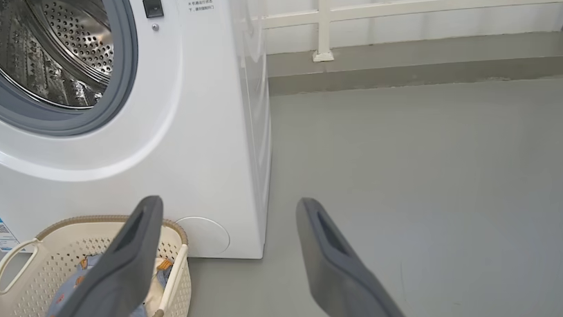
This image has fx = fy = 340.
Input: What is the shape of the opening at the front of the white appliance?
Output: The opening is round.
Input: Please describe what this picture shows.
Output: The picture shows a white front-loading washing machine on a grey floor, with a cream laundry basket holding fabric in front of it, a white railing behind, and two gripper fingers in the foreground.
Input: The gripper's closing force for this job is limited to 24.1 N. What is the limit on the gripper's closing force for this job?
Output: 24.1 N
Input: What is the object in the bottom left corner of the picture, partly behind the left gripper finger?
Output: It is a cream-coloured perforated basket with fabric items inside.
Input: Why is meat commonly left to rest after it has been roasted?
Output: Resting allows the meat to retain more of its juices when it is carved.
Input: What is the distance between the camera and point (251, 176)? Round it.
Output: 50 centimetres
